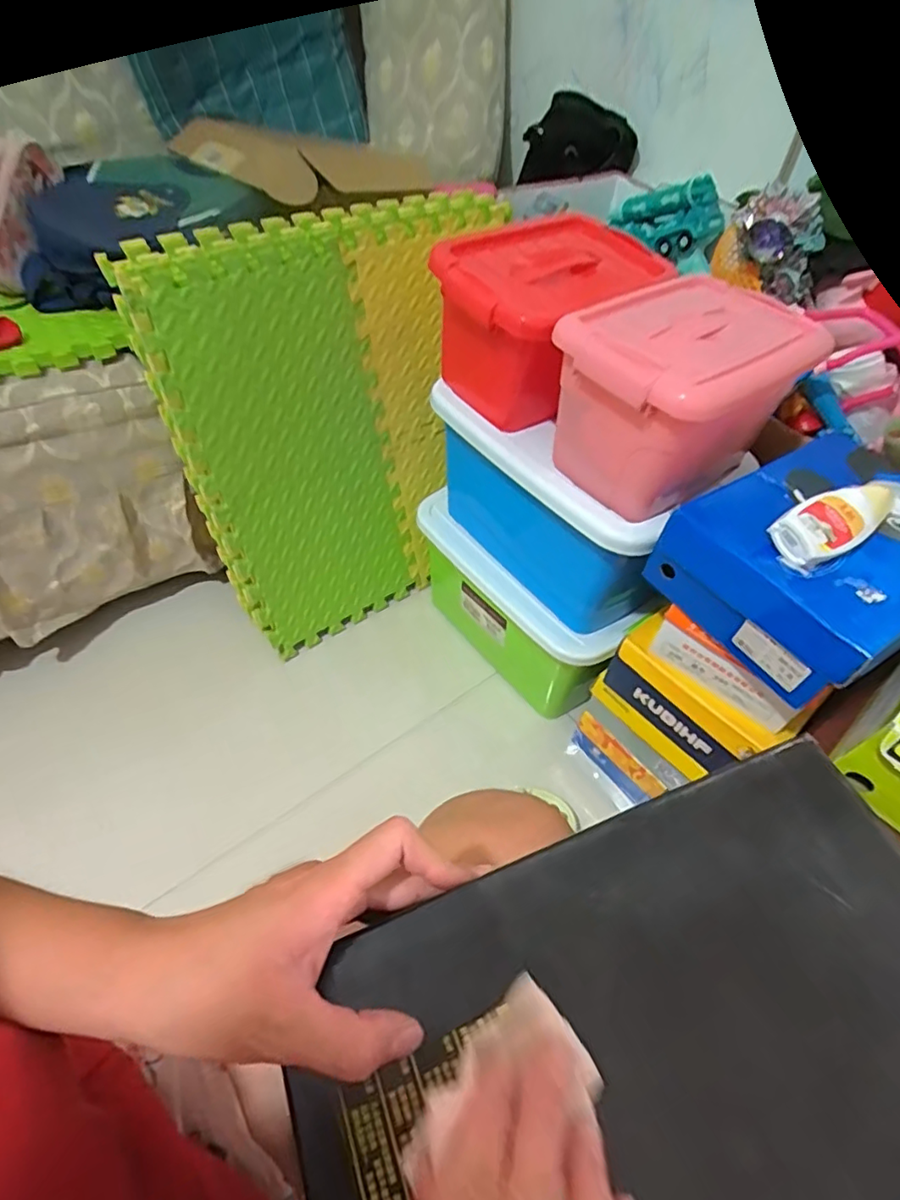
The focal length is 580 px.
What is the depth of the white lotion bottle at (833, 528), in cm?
54.5
